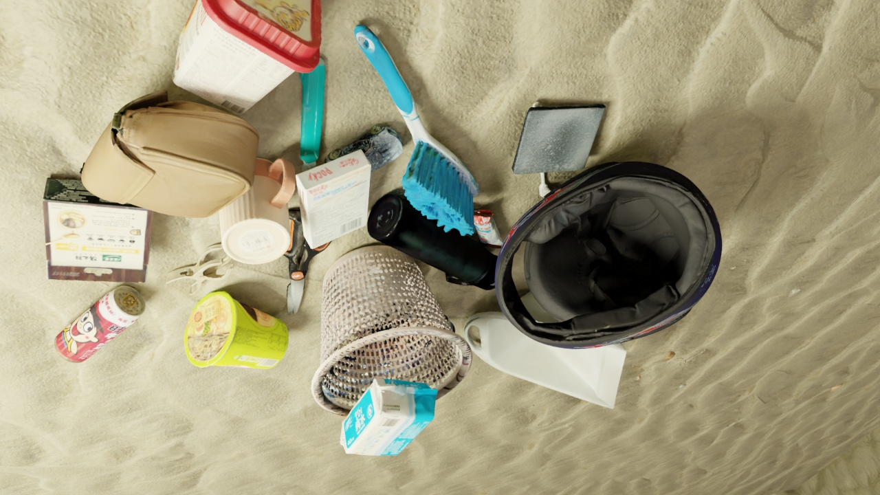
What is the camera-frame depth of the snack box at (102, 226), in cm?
76.5
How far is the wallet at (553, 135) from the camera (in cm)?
84.9
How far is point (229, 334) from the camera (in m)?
0.90
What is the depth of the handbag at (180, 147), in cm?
66.3
